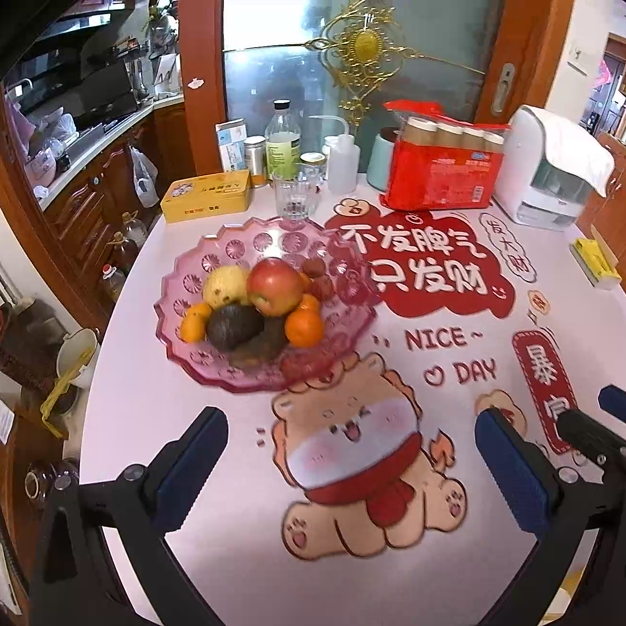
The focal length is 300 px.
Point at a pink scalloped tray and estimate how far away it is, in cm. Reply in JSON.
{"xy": [348, 314], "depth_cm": 36.0}
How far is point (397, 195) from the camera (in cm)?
54.3
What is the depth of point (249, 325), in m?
0.329
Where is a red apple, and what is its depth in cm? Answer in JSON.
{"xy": [276, 288], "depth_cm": 31.9}
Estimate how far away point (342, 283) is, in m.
0.392
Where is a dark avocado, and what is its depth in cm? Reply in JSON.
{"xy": [233, 324], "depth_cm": 31.6}
